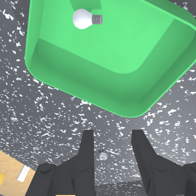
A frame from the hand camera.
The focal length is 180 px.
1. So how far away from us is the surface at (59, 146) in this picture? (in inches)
20.4 inches
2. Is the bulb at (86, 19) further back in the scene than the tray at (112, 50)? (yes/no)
no
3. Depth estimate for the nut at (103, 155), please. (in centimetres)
48.2 centimetres
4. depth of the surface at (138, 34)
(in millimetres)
249 millimetres
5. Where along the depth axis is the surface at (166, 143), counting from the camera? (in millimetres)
406 millimetres
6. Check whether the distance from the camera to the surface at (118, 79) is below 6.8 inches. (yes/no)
no
